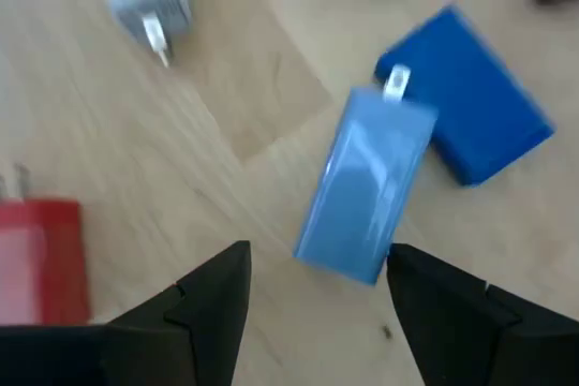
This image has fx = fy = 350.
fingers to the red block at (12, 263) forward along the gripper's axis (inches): 0.6
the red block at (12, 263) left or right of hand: left
